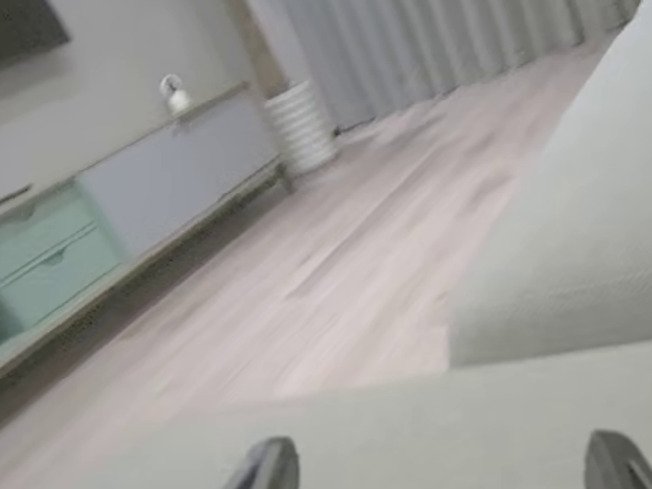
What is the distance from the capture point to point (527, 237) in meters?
0.59

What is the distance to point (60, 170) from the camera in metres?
2.87

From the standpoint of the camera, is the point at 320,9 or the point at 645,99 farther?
the point at 320,9

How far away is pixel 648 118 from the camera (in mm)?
689

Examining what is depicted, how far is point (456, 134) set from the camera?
296.1 centimetres

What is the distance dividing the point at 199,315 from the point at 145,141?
2.754 ft

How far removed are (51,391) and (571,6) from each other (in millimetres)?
2797

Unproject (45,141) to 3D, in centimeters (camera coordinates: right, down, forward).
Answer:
(-98.7, -34.6, 286.0)

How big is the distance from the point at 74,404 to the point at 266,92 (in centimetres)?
209.3

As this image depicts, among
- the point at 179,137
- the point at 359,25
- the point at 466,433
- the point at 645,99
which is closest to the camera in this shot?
the point at 466,433

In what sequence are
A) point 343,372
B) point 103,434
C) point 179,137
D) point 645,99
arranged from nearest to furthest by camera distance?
point 645,99, point 343,372, point 103,434, point 179,137

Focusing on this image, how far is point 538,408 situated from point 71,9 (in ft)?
10.31

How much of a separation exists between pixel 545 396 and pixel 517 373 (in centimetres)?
3.9

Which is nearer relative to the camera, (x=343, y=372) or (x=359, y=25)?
(x=343, y=372)

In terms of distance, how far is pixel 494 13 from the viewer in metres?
3.68

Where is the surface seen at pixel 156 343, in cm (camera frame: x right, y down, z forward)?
(-49.3, 29.3, 217.5)

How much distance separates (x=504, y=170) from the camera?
7.111 ft

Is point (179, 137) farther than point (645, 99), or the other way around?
point (179, 137)

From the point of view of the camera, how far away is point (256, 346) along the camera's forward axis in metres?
1.75

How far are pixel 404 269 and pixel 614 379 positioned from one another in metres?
1.46

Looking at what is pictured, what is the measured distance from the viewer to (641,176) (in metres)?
0.57

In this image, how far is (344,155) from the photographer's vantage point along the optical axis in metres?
3.59

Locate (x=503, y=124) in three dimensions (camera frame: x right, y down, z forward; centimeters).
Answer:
(65.4, -43.9, 272.0)
